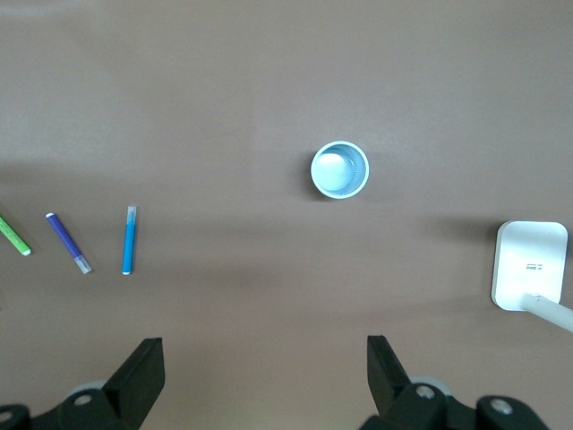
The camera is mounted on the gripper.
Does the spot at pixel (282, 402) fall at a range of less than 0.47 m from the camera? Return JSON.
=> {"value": false}
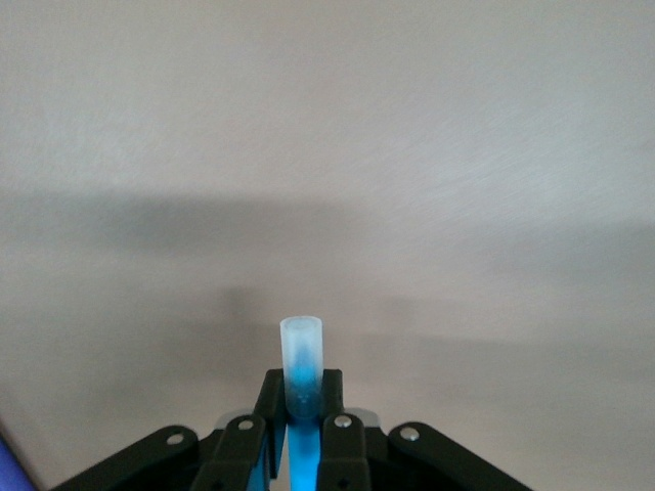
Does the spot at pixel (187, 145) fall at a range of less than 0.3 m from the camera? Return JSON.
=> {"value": true}
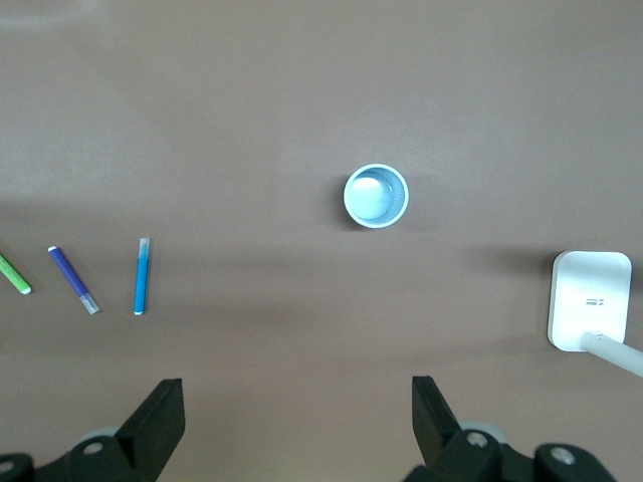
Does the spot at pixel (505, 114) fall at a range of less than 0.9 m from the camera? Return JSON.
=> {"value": true}
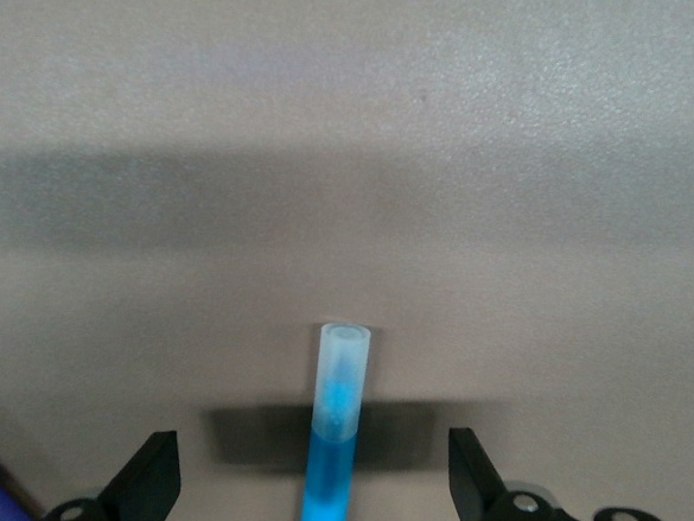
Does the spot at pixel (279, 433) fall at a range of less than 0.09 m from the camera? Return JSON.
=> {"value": false}
